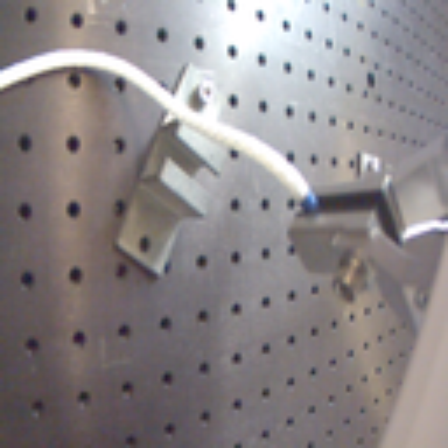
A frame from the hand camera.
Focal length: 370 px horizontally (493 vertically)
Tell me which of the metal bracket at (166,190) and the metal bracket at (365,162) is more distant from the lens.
the metal bracket at (365,162)
